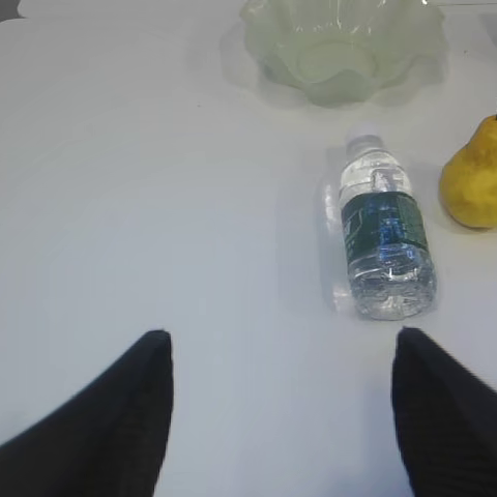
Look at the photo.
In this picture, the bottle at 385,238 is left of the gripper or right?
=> From what I can see, right.
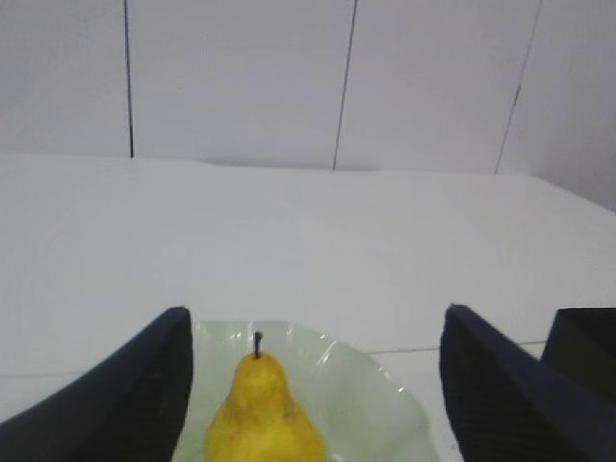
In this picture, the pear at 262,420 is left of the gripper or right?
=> From what I can see, left.
